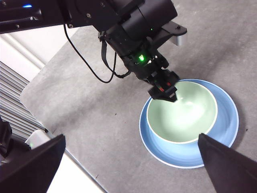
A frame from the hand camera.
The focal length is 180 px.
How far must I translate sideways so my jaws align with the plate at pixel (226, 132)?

right: 179 millimetres

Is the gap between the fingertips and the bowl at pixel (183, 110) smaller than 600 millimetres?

yes

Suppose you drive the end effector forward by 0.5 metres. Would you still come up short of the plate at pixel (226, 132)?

no

